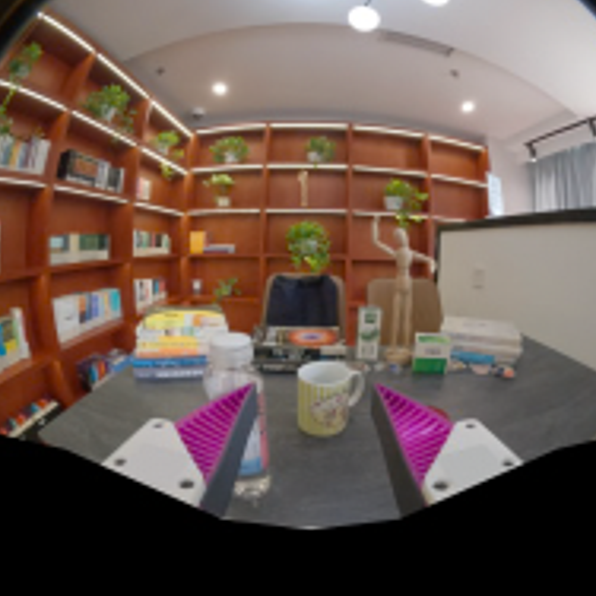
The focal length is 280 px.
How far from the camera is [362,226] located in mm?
2623

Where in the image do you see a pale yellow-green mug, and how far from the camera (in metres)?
(331, 397), 0.364 metres

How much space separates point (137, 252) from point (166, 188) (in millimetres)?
872

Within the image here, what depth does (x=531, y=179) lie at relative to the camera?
210.7 cm

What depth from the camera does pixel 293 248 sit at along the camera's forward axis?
249.5cm

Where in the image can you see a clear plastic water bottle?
(248, 439)

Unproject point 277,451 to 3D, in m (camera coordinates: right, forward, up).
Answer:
(-0.031, 0.344, -0.216)

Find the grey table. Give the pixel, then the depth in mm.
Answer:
[321, 470], 305 mm

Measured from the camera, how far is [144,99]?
1577 mm

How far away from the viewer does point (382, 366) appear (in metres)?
0.626

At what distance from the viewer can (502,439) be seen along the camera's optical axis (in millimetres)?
292

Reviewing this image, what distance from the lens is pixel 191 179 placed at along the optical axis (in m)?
2.594

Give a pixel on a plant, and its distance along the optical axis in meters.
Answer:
(309, 248), 2.468 meters

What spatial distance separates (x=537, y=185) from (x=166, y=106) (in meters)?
4.091

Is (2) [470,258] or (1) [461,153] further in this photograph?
(1) [461,153]

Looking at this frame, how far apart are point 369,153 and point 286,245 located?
1.290 metres

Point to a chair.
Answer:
[305,299]

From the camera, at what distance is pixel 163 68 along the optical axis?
4.393 ft

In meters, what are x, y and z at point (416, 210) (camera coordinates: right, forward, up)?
(1.129, 2.374, 0.820)

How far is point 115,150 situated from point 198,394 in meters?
2.168

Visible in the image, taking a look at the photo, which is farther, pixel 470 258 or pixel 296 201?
pixel 296 201

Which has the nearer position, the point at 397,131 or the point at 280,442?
the point at 280,442
